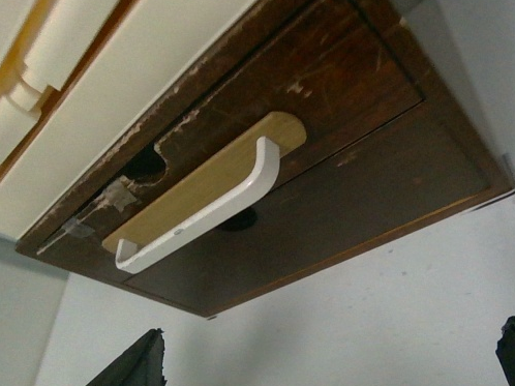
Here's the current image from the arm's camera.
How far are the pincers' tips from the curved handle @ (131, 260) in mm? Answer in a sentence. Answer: The curved handle is located 225mm from the end effector's fingertips.
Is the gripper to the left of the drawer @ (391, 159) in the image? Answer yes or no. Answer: yes
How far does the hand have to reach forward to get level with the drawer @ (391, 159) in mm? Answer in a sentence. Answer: The forward distance from the fingertips along the approach axis to the drawer @ (391, 159) is 171mm.
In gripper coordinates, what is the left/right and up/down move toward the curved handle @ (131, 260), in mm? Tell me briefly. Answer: Shift 115mm left and 90mm down.
